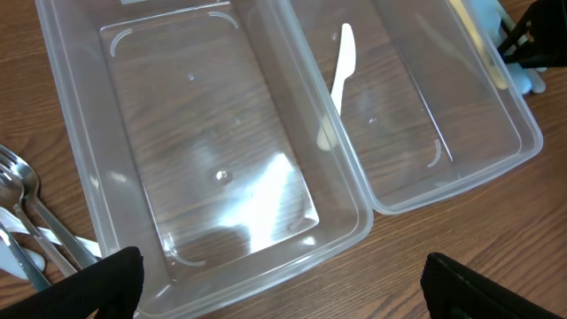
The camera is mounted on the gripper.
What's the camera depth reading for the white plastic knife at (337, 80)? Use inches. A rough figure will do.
14 inches

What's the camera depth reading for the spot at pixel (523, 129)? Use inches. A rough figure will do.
10 inches

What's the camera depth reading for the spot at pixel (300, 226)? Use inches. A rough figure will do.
12 inches

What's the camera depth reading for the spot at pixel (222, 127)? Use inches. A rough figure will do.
12 inches

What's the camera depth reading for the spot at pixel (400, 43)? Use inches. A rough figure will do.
15 inches

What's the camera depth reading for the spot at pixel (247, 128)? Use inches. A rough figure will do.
13 inches

